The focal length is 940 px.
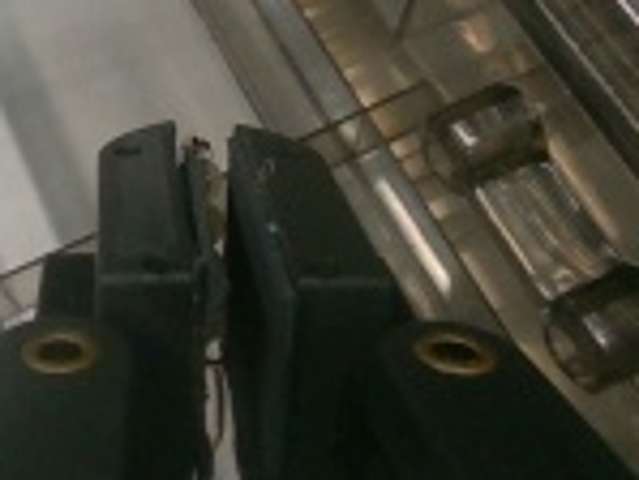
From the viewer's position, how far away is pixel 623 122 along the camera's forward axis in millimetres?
100

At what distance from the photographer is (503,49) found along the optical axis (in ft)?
0.371

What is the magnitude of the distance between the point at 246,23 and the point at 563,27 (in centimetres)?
10.0

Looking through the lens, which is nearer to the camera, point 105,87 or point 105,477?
point 105,477

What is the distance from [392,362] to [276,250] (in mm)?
15

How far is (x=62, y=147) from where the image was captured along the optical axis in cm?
20.3

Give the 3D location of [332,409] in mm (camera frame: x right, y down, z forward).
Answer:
(1, 14, 82)

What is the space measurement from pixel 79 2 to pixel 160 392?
161 mm

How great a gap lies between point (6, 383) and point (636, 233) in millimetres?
69

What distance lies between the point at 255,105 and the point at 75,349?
143 mm

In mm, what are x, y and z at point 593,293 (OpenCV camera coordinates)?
(29, 5, 111)

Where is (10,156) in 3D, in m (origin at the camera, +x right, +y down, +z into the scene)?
(-0.069, -0.018, 0.201)

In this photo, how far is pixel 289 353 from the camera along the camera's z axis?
0.080 metres

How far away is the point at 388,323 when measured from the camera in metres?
0.081

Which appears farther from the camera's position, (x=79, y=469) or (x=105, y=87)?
(x=105, y=87)

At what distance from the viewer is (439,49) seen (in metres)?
0.127

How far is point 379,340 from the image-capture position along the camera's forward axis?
7.9 centimetres

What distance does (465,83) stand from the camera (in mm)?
125

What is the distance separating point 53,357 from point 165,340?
0.011 m

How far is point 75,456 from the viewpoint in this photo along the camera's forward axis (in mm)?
60
